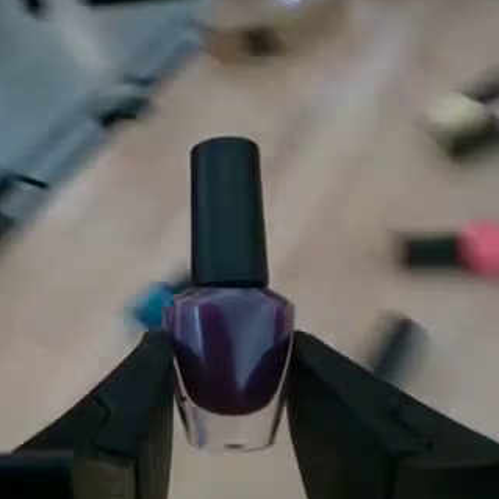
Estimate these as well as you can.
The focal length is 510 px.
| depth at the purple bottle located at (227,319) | 9.1 cm |
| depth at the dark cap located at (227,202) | 9.7 cm |
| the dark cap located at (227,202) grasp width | 1.4 cm |
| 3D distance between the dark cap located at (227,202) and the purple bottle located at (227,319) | 2.3 cm |
